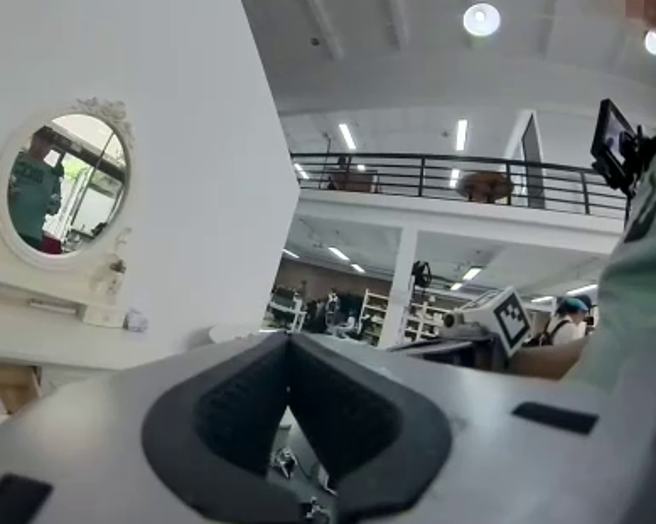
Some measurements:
Measured from the camera, point (274, 56) is 4.22 meters away.
Relative to the camera, point (220, 250) sits at a depth of 1.48 meters.
distance from point (220, 250) to point (451, 253) is roughly 4.44 meters
